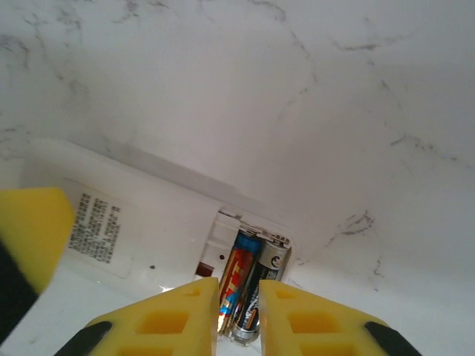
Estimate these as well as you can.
<question>To grab the white remote control at pixel (148, 215), do I steer left or right?</question>
<answer>Easy: left.</answer>
<question>Does the TCP fall short of the white remote control at pixel (148, 215) after 5.6 cm along its heading? (Y/N)</question>
<answer>N.</answer>
<question>pointing line of jaws within 2 cm of the batteries at pixel (236, 271)
(Y/N)</question>
<answer>Y.</answer>
<question>How far away does the batteries at pixel (236, 271) sit from the point where this was shot? (in cm)</question>
<answer>That's 11.6 cm.</answer>
